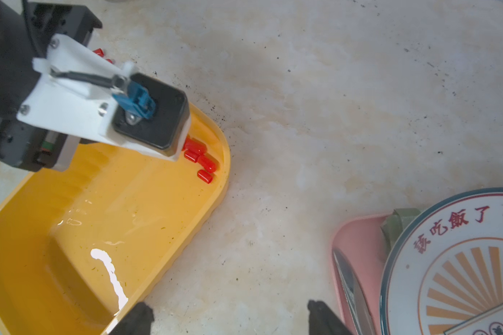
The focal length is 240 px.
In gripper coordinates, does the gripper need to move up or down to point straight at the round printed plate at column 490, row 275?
down
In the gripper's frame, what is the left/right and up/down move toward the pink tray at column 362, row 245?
right 12.5 centimeters, down 8.0 centimeters
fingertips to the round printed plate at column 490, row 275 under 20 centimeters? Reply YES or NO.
NO
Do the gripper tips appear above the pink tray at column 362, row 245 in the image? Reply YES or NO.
NO
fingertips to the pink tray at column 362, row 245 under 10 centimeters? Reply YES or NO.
NO
